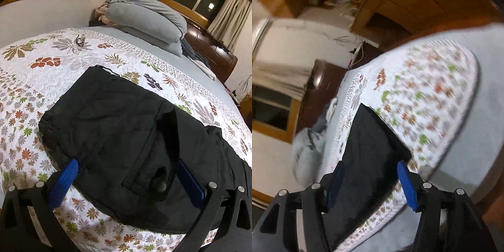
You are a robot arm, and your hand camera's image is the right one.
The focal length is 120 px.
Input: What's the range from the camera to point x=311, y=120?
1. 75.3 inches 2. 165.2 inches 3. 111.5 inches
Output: 1.
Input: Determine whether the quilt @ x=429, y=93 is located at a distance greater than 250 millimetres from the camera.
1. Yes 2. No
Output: 2.
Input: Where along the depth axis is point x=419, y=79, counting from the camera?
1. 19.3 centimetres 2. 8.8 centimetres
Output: 1.
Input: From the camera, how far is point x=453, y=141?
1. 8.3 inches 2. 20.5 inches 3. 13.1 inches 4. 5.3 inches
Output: 4.
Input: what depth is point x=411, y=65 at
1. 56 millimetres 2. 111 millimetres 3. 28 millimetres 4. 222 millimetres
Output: 4.
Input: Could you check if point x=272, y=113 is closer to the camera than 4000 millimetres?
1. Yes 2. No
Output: 1.
